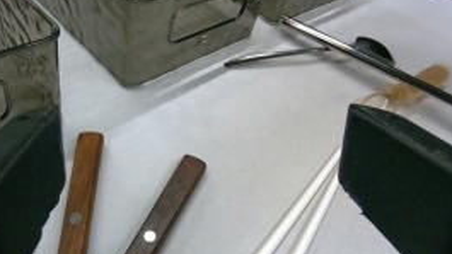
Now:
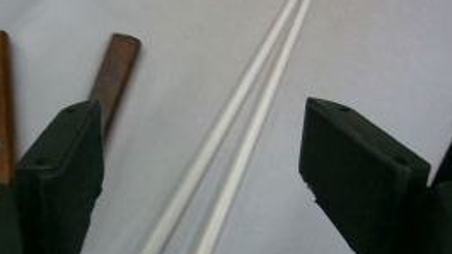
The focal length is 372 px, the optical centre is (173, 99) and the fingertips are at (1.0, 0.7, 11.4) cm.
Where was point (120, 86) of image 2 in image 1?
[185, 195]
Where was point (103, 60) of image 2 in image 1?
[173, 173]
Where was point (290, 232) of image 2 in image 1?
out of view
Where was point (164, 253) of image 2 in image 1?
out of view
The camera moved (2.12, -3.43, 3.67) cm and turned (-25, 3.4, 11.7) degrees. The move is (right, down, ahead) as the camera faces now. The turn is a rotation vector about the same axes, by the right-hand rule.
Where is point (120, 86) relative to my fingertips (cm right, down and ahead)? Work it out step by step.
Same point in image 1: (185, 195)
Lens distortion: small
With the camera's turn undone = (185, 195) rotated by (25, -3.4, -11.7) degrees = (165, 29)
Shift in y = 29 - 86 = -57 px
Pixels from centre = 29 - 99 = -70 px
Depth = (focal length * move down - pixels from centre * move ahead) / shift = (372 * (-3.43) - (-70) * 3.67) / (-57) = (-1275.96 - (-256.9)) / (-57) = -1019.06 / (-57) = 17.9 cm
Right of the camera = (x - centre x) * depth / focal length = (120 - 173) * 17.9 / 372 = -2.6 cm
Down from the camera = (y - centre y) * depth / focal length = (86 - 99) * 17.9 / 372 = -0.6 cm
From the fingertips = (right, down, depth) - fingertips = (-2.6, -0.6, 17.9) - (1.0, 0.7, 11.4) = (-3.6, -1.3, 6.5) cm
Between the fingers? no
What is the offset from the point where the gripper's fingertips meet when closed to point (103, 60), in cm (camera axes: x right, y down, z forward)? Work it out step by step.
Same point in image 1: (173, 173)
Lens distortion: small
With the camera's turn undone = (173, 173) rotated by (25, -3.4, -11.7) degrees = (149, 10)
Shift in y = 10 - 60 = -50 px
Pixels from centre = 10 - 99 = -89 px
Depth = (focal length * move down - pixels from centre * move ahead) / shift = (372 * (-3.43) - (-89) * 3.67) / (-50) = (-1275.96 - (-326.63)) / (-50) = -949.33 / (-50) = 19.0 cm
Right of the camera = (x - centre x) * depth / focal length = (103 - 173) * 19.0 / 372 = -3.6 cm
Down from the camera = (y - centre y) * depth / focal length = (60 - 99) * 19.0 / 372 = -2.0 cm
From the fingertips = (right, down, depth) - fingertips = (-3.6, -2.0, 19.0) - (1.0, 0.7, 11.4) = (-4.6, -2.7, 7.6) cm
Between the fingers? no
